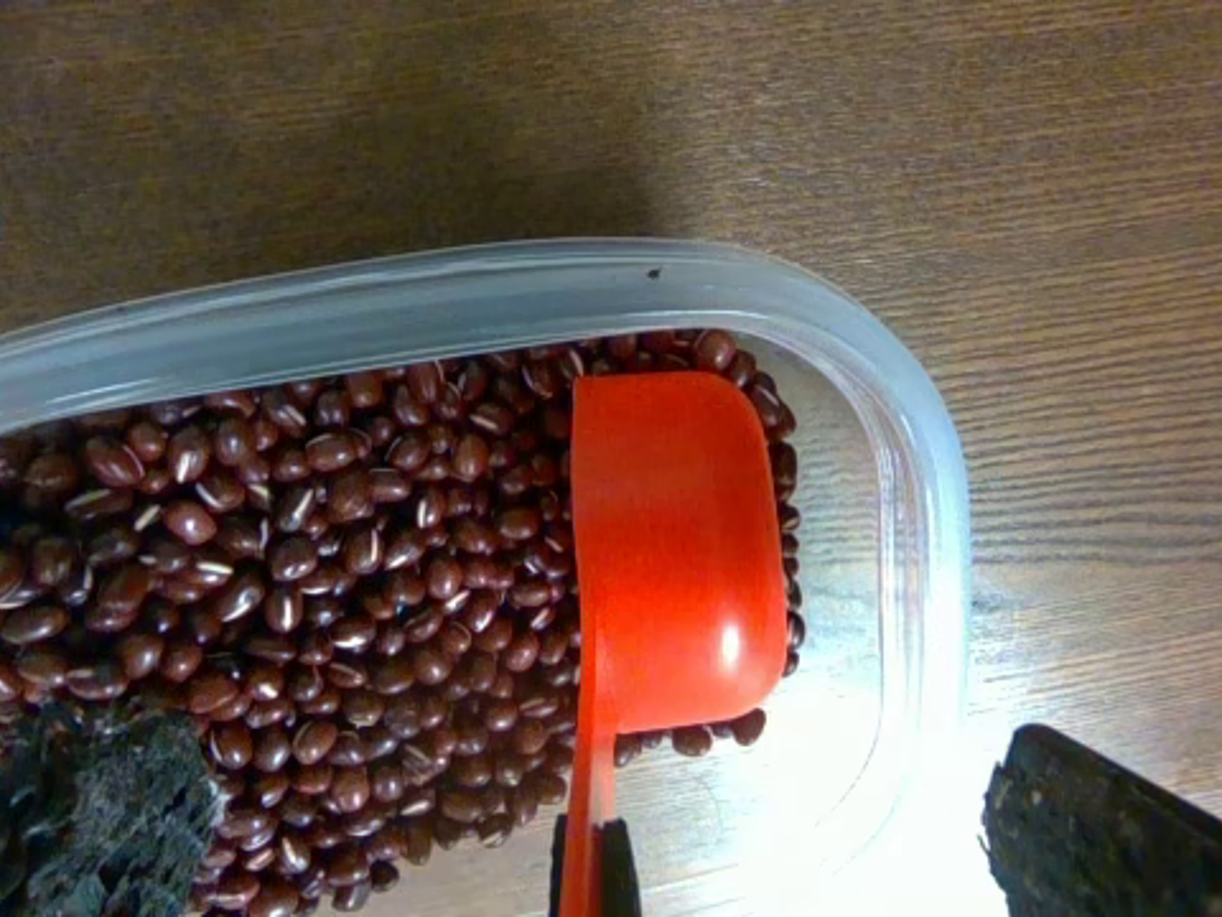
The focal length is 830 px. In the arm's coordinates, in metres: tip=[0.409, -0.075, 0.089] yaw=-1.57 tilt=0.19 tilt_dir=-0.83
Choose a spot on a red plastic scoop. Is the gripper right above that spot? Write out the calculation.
Red plastic scoop: at (675, 526)
Spot straight below the gripper: (567, 574)
Error right in the image ≈ 0.015 m
Error up in the image ≈ 0.015 m
Image right, in the arm's axes = (cos(yaw), sin(yaw)) = (cos(-1.57), sin(-1.57)) = (0.001, -1.000)
Image up, in the arm's axes = (-sin(yaw), cos(yaw)) = (1.000, 0.001)
Move = error right * image right + error up * image up = 0.015 * (0.001, -1.000) + 0.015 * (1.000, 0.001) = (0.015, -0.015) m
Target = tip + move = (0.409, -0.075) + (0.015, -0.015) = (0.424, -0.090) m
Distance to move = sqrt(0.015^2 + (-0.015)^2) = 0.021 m
Lined up (within 0.02 m)? 0.021 >= 0.02, so no
